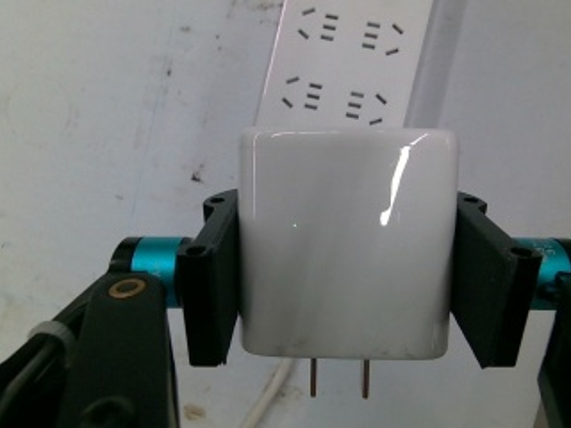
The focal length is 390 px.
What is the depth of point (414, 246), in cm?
7.4
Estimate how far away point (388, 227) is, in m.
0.073
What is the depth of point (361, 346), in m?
0.078
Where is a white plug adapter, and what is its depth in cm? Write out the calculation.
Position in the image: (348, 189)
Edge pixels: (347, 129), (347, 357)
Size in the image = 357 - 129 = 228 px
Real size ≈ 4.5 cm
Depth = focal length · real size / size in the image = 390 · 4.5 / 228 = 7.7 cm
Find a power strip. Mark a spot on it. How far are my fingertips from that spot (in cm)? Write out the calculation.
Where the fingertips would meet: at (338, 239), depth ≈ 11.4 cm
Power strip: at (348, 47), depth ≈ 22.8 cm
Ahead = object depth - fingertip depth = 22.8 - 11.4 = 11.4 cm
Right of the fingertips ≈ 1.6 cm
Down from the fingertips ≈ -10.6 cm
Total distance = √(ahead² + right² + down²) = √(11.4² + 1.6² + (-10.6)²) = 15.6 cm
